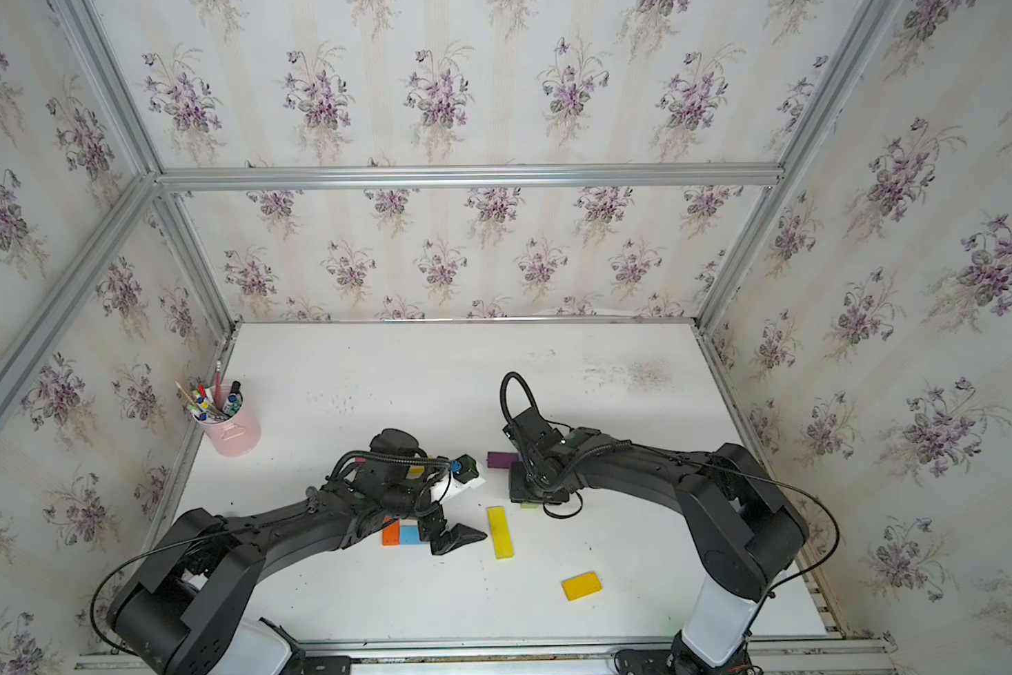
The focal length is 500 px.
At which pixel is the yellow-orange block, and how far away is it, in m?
(581, 586), 0.839 m
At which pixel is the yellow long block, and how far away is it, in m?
(503, 541), 0.884 m
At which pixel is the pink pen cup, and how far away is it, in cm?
(237, 435), 94.8 cm
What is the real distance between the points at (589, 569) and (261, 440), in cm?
67.8
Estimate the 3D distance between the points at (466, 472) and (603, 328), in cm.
68.3
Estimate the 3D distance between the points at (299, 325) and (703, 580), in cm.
103.7
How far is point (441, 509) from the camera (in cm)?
74.7
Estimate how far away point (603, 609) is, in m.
0.829
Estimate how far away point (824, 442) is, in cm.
91.7
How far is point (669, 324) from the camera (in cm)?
125.9
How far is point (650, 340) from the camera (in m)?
1.223
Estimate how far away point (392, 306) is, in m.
1.246
